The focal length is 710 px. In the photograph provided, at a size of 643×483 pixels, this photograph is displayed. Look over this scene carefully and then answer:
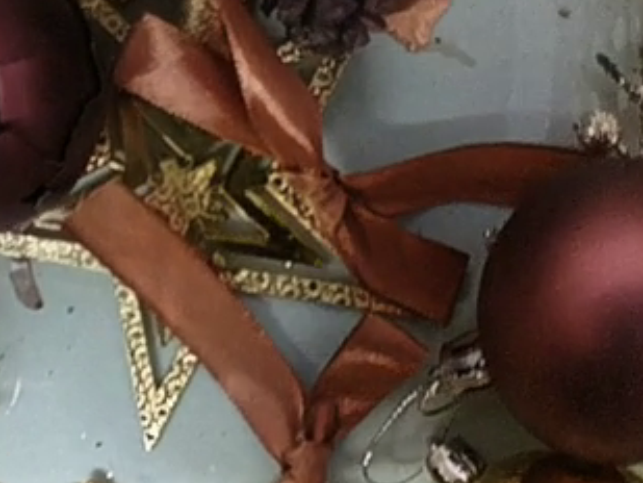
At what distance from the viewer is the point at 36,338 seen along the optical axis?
0.13m

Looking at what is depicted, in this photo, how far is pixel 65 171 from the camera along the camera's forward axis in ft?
0.33

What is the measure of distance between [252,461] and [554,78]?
0.09 m

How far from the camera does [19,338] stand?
13.1 centimetres

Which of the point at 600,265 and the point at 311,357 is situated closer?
the point at 600,265

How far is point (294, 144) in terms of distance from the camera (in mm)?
116

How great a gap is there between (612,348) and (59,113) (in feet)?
0.28

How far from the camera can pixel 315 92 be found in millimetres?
127

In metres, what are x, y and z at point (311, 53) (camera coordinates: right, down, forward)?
(-0.002, -0.034, 0.127)

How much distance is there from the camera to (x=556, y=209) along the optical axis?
0.10 metres

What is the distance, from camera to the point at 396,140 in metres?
0.13

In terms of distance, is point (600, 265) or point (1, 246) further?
point (1, 246)

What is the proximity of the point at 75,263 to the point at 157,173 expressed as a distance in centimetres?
2.3

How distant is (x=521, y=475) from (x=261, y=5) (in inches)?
3.58

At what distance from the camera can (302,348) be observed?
0.13 metres

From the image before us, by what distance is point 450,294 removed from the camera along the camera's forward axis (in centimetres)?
12.8

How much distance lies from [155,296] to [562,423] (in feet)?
0.23

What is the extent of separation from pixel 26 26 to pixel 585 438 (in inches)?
4.03

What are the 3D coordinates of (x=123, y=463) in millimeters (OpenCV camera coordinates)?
(-38, 44, 133)

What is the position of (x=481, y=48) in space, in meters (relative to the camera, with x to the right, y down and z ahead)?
(0.031, -0.036, 0.131)
